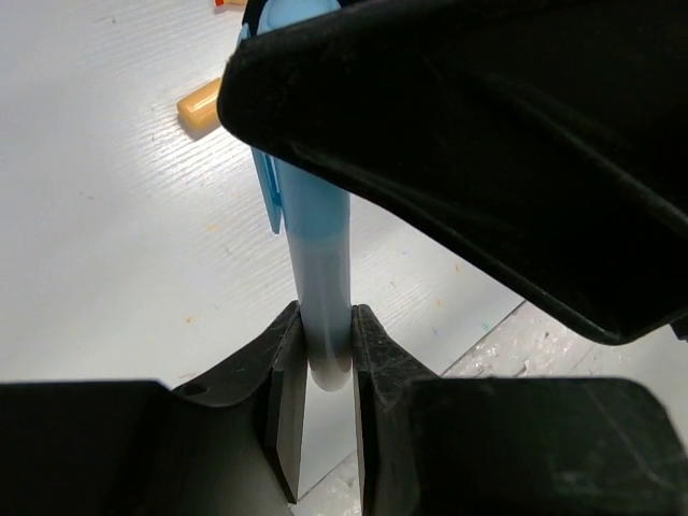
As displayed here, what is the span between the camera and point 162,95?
0.308 m

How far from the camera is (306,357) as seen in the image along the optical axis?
94mm

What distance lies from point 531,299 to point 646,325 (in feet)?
0.065

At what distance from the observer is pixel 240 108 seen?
0.059 metres

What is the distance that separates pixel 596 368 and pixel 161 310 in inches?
16.59

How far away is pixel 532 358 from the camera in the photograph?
1.337 ft

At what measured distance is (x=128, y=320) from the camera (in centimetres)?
29.0

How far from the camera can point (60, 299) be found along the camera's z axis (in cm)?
27.6

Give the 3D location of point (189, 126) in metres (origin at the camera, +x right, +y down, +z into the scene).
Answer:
(-0.118, -0.103, 0.313)

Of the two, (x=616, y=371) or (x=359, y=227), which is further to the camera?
(x=616, y=371)

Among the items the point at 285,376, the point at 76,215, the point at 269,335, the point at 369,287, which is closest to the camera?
the point at 285,376

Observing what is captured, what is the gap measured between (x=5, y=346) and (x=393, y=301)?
276 mm

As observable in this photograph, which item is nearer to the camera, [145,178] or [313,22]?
[313,22]

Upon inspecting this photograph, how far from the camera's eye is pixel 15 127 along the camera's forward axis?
0.274 m

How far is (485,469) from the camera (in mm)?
31

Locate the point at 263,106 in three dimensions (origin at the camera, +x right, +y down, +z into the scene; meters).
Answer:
(-0.012, -0.022, 0.059)

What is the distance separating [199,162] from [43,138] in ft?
0.327

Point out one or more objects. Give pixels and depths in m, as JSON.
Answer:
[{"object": "orange eraser", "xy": [201, 111], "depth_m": 0.300}, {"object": "blue marker", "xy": [320, 258], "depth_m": 0.102}]
